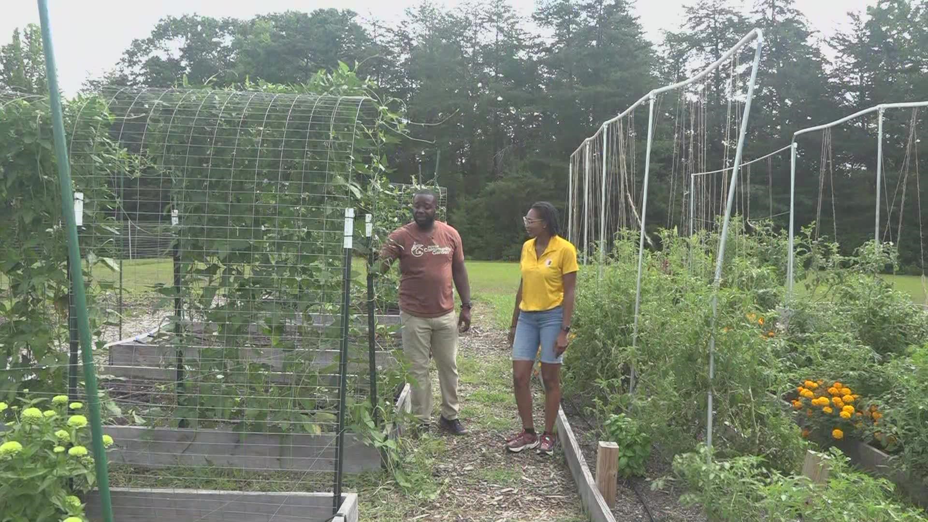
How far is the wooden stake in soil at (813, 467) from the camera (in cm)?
301.2
